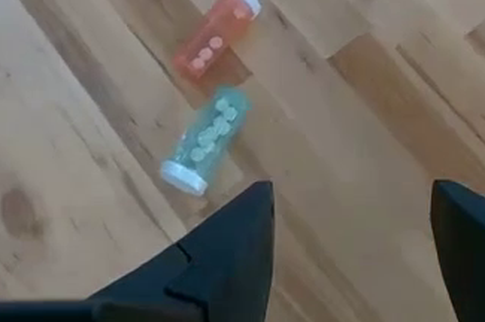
1. Is the green bottle at pixel <205, 140> within 30 cm of the gripper's fingertips by straight-line distance?
A: Yes B: No
A
2. Is the pinkish-orange bottle at pixel <214, 32> located at a straight-line distance greater than 12 cm from the gripper's fingertips?
A: Yes B: No
A
